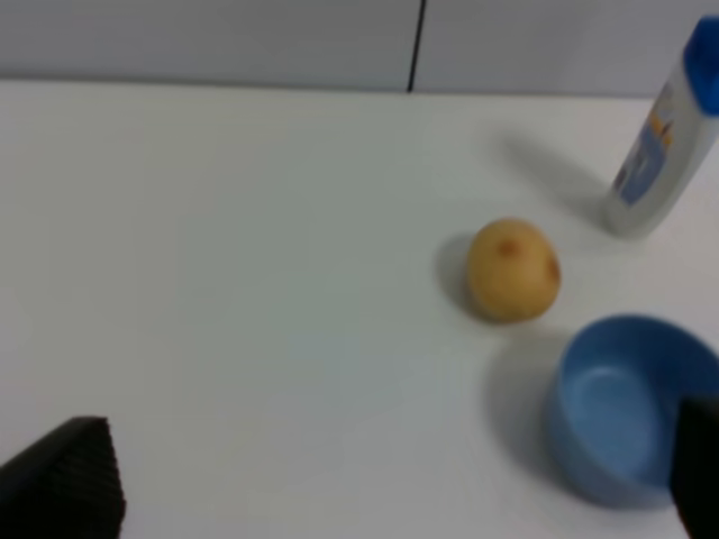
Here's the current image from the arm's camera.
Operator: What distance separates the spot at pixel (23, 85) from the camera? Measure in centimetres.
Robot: 59.8 cm.
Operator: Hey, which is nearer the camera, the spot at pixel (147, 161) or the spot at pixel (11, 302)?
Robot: The spot at pixel (11, 302).
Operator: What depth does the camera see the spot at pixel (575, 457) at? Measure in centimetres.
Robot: 39.3 cm.
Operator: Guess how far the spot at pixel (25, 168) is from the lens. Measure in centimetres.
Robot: 53.9 cm.
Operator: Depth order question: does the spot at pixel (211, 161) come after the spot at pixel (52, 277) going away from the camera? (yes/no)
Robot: Yes.
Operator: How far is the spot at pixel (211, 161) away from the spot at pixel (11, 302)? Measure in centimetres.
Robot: 18.8 cm.
